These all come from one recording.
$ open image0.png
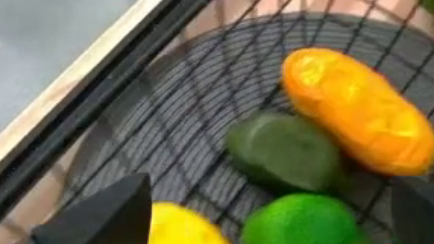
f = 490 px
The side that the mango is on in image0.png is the right.
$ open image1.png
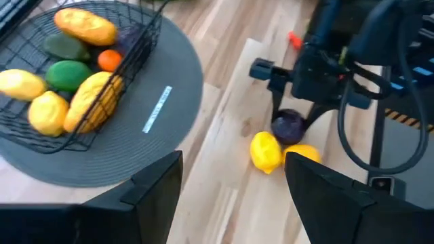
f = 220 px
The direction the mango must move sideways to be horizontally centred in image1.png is right.
